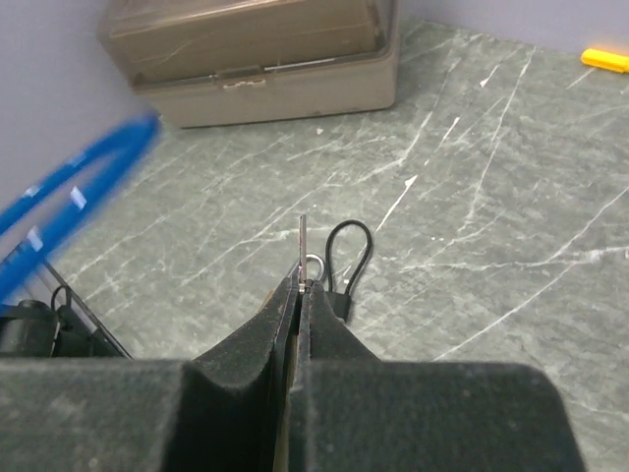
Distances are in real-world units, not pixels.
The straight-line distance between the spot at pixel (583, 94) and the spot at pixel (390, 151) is 26.4 cm.
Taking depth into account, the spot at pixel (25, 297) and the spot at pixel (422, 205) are 65.3 cm apart.
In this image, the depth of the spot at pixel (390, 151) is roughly 61.5 cm.
